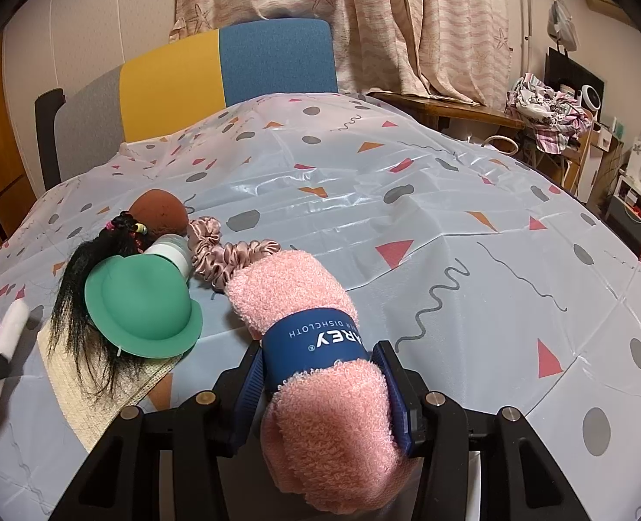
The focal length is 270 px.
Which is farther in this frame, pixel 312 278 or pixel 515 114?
pixel 515 114

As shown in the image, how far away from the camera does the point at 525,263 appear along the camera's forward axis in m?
0.17

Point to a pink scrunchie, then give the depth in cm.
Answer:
(231, 251), 16.4 cm

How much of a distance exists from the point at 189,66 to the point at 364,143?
0.74 meters

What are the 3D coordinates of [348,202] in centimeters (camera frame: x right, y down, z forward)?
(2.4, -5.2, 23.4)

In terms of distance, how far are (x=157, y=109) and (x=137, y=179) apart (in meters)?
0.43

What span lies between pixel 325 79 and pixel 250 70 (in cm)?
25.2

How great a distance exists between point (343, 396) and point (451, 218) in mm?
182

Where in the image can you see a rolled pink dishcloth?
(303, 303)

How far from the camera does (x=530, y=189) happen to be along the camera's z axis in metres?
0.27

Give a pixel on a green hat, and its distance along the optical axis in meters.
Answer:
(144, 308), 0.117 meters

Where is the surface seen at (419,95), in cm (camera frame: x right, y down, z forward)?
(34.4, -58.7, 76.4)

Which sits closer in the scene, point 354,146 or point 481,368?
point 481,368

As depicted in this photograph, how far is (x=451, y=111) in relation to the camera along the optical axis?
2.167 ft

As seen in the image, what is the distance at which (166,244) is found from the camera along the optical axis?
16.4cm

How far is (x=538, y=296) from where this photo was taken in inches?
5.47

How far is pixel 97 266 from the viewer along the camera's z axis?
0.12 m

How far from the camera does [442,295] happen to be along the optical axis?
0.477ft

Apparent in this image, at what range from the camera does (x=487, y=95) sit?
918 mm
